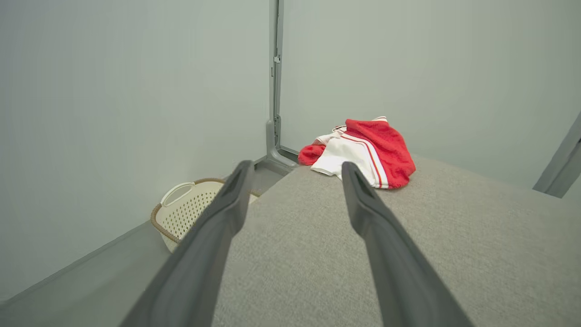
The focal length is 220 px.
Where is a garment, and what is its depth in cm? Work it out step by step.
Location: (366, 143)
Opposite edges: (319, 136), (412, 160)
Span in pixels = sqrt((412 - 319)^2 + (160 - 136)^2) = 96 px
True span: about 19.4 cm
Distance = focal length * true span / span in pixels = 220 * 19.4 / 96 = 44.5 cm
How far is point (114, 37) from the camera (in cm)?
46.1
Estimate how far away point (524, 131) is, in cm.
58.6
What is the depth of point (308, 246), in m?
0.273
